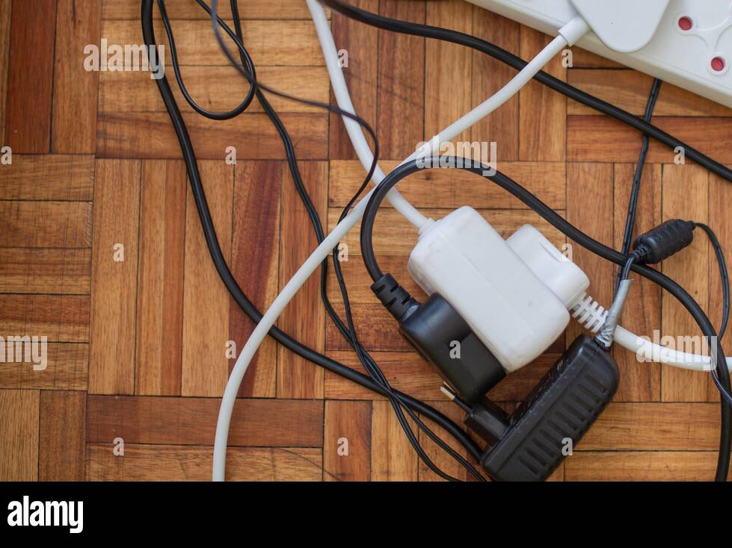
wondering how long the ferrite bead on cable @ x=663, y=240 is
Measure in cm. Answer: Around 3.3cm long.
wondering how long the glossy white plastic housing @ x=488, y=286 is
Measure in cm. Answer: Around 8.1cm long.
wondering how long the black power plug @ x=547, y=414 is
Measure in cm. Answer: Around 8.2cm long.
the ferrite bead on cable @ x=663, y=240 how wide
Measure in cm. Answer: Around 1.7cm across.
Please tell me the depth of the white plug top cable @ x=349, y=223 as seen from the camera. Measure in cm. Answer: That's 48.5cm.
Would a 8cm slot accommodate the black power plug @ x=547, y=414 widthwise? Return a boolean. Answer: True
